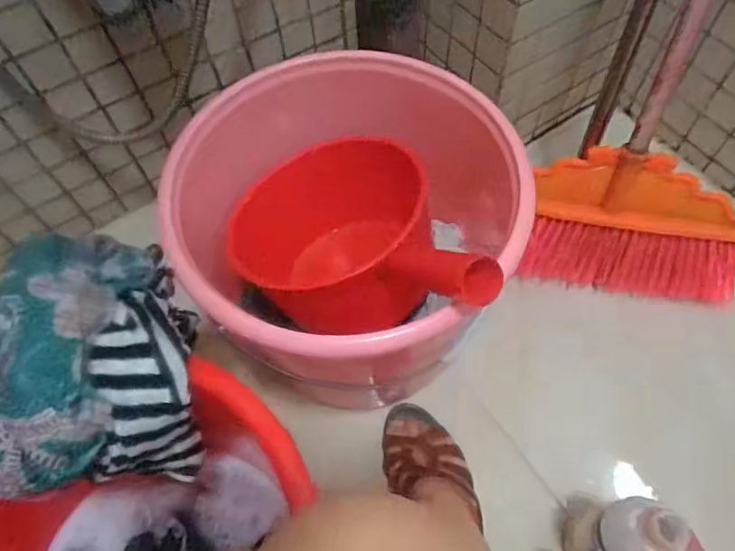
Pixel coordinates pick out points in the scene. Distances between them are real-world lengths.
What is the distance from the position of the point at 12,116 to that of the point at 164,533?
0.484m

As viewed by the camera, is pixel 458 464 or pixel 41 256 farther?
pixel 458 464

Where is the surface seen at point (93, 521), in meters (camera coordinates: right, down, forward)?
(-0.271, 0.244, 0.541)

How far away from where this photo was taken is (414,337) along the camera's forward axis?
0.422 metres

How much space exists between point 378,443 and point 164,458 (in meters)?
0.311

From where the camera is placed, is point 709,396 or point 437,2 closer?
point 709,396

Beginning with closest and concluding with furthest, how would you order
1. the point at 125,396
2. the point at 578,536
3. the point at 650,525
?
the point at 125,396
the point at 650,525
the point at 578,536

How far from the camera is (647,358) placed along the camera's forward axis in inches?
25.97

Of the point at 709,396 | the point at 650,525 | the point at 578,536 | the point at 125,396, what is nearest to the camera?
the point at 125,396

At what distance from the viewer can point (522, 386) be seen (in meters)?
0.660

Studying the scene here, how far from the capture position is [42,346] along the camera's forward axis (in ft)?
1.063

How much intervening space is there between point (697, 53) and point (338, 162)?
1.678 ft

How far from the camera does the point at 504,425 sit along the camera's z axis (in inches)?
25.45

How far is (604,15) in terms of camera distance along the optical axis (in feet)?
2.250

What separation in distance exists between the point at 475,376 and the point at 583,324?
5.91 inches

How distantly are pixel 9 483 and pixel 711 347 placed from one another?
2.319ft

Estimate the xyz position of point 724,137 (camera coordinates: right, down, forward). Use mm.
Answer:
(496, -191, 757)

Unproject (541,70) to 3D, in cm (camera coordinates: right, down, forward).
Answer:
(22.3, -26.3, 69.9)

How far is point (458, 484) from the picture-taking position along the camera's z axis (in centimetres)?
57.1

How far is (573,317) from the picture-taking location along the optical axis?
686 millimetres

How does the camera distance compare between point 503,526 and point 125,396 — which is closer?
point 125,396

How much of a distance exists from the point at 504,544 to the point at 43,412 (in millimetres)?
500

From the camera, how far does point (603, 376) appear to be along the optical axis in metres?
0.658
